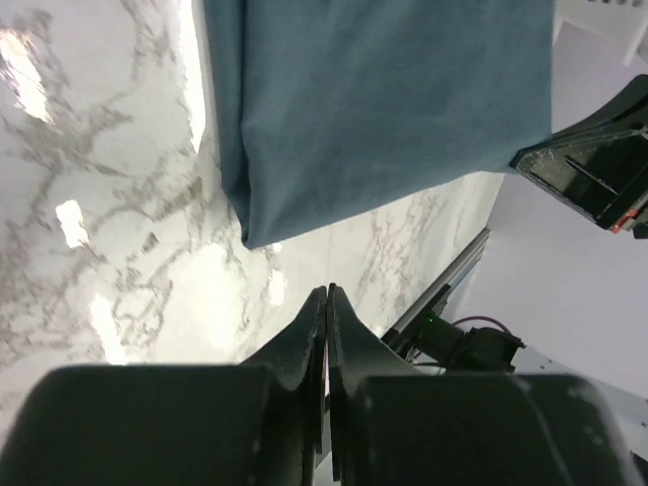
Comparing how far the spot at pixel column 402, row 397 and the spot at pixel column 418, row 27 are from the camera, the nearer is the spot at pixel column 402, row 397.
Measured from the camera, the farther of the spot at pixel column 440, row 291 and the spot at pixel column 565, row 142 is the spot at pixel column 440, row 291.
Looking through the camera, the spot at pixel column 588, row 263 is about 73.7 centimetres away.
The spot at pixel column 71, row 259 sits 13.8 centimetres from the camera.
